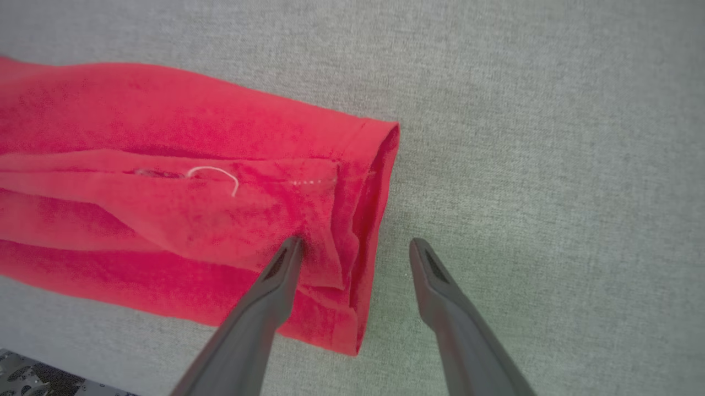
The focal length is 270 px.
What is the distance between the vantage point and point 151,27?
14.3cm

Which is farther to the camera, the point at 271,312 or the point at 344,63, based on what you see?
the point at 344,63

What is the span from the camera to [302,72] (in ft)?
0.446

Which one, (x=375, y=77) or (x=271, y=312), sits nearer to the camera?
(x=271, y=312)

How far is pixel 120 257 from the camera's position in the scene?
12.8 cm

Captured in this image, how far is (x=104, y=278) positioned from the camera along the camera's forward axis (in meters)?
0.130

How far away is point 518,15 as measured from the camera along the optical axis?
132 millimetres

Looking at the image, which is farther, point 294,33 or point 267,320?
point 294,33

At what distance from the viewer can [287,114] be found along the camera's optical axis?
11.8 centimetres

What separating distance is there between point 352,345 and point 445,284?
0.062 m

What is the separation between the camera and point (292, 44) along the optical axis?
0.137 meters

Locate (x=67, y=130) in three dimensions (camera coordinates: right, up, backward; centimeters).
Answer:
(-13.5, 3.3, -12.2)

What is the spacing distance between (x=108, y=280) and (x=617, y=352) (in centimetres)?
24.8

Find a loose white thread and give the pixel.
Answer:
(215,168)

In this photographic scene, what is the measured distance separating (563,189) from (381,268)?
94mm

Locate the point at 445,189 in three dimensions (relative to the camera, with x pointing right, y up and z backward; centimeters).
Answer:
(4.5, 0.5, -12.9)

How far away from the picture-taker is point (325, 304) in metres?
0.117

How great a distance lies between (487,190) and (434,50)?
7.4 cm
